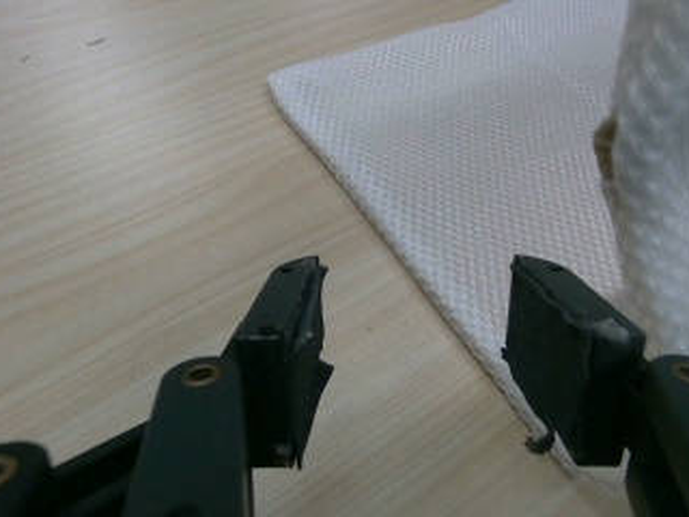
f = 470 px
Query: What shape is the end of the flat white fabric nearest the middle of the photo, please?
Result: A pointed corner
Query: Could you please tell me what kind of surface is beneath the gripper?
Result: It is a light surface with a wood-grain look.
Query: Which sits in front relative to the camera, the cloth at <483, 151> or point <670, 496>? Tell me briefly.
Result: Point <670, 496> is the nearer one.
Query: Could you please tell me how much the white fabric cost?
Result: Sorry, the photo can't show that.
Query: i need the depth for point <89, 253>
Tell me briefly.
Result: Estimated at 17.3 centimeters.
